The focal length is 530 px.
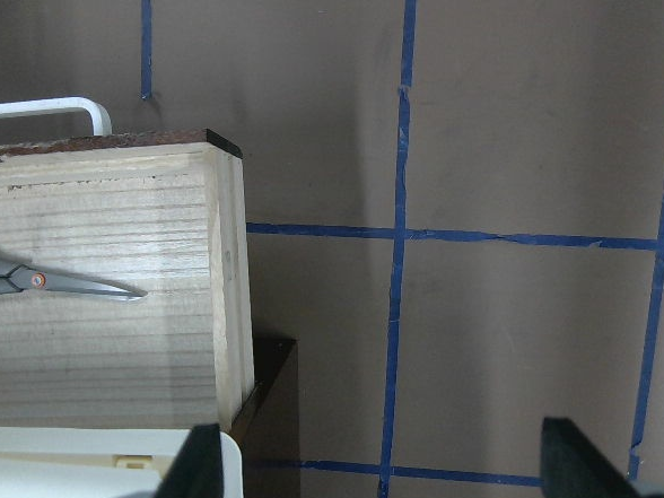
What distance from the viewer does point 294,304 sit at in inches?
20.21

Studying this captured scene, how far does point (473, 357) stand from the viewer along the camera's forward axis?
0.503 meters

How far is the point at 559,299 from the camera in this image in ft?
1.598

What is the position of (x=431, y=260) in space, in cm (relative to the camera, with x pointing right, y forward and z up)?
(9.4, 49.3, -1.1)

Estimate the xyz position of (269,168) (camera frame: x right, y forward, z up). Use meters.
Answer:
(-0.059, 0.496, 0.076)

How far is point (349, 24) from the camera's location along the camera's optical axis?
0.470 m

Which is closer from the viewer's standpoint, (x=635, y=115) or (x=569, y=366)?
(x=635, y=115)

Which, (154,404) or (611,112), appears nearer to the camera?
(154,404)

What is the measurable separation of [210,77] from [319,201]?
153 millimetres

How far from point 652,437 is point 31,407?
21.70 inches

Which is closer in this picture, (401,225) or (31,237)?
(31,237)

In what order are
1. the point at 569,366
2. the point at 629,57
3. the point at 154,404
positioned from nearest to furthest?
the point at 154,404 < the point at 629,57 < the point at 569,366

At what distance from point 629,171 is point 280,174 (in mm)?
316

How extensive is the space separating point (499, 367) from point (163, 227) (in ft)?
1.090

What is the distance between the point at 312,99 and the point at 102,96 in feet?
0.663

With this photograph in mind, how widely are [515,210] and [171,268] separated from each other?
1.000 feet

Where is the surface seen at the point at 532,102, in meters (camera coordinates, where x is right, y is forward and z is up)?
(0.178, 0.464, 0.131)

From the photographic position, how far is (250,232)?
0.507 meters

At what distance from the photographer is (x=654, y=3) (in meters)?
0.442

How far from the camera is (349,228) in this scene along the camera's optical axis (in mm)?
497

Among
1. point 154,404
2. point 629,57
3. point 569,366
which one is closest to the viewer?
point 154,404

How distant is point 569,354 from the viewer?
0.493 m

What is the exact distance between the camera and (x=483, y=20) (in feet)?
1.502
